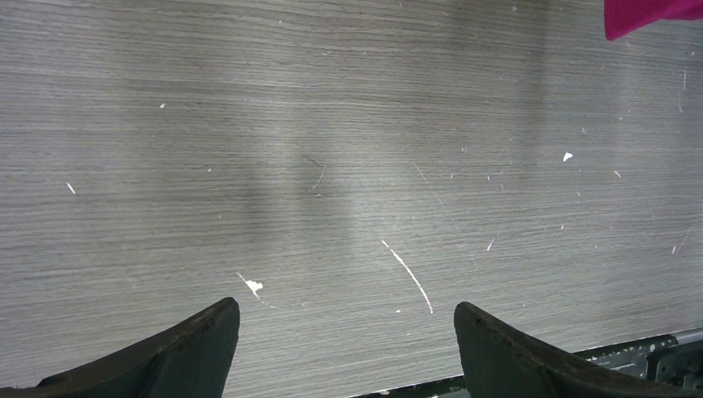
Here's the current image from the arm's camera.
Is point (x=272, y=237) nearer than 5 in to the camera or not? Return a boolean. False
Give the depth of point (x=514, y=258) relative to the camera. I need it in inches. Approximately 12.9 in.
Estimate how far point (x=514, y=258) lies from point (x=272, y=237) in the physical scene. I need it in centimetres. Approximately 22.1 cm.
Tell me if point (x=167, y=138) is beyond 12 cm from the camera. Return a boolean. True
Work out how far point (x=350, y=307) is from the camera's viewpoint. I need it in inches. Approximately 11.4 in.
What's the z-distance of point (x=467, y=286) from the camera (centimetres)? Approximately 12.9 cm.
